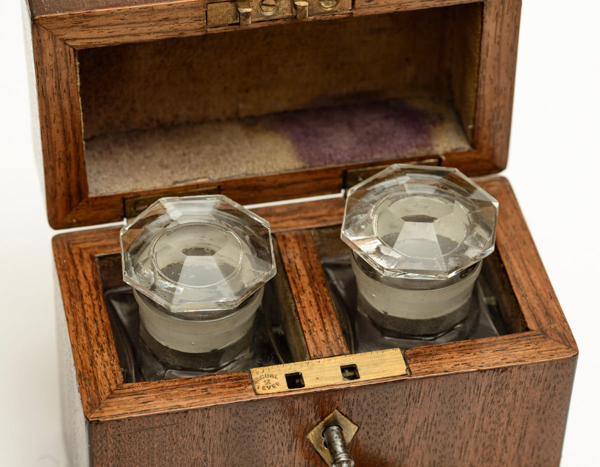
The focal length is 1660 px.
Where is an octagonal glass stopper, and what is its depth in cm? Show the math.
Location: (418, 247)
Edges: (414, 335), (420, 166)
Apparent span = sqrt((420 - 414)^2 + (335 - 166)^2) = 169 px
Actual span: about 4.6 cm
Distance from the camera = focal length * actual span / apparent span = 1660 * 4.6 / 169 = 45.2 cm
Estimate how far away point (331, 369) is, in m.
0.43
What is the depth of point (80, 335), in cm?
44.4
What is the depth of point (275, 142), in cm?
50.1
